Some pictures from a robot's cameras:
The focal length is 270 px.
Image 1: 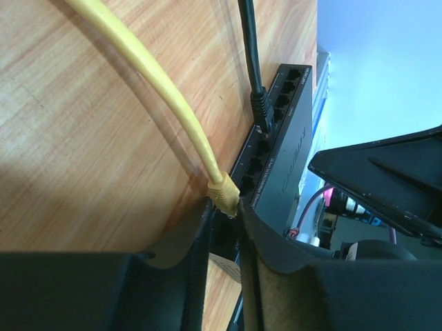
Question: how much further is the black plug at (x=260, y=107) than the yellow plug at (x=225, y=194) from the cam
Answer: 2.4 centimetres behind.

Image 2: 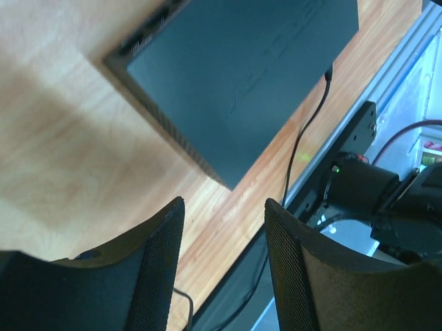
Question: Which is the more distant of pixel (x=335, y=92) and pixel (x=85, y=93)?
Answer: Pixel (x=335, y=92), it's more distant.

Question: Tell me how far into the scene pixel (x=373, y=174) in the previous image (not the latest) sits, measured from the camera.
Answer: Roughly 16.3 centimetres.

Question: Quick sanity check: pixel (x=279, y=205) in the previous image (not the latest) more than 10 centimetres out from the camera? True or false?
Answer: true

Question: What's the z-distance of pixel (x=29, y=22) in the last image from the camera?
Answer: That's 9.6 centimetres.

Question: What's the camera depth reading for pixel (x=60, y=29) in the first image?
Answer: Maybe 6.4 centimetres.

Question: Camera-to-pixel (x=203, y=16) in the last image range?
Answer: About 11.3 centimetres from the camera.

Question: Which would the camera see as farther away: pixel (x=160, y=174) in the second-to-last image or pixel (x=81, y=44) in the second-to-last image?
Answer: That's pixel (x=160, y=174) in the second-to-last image.

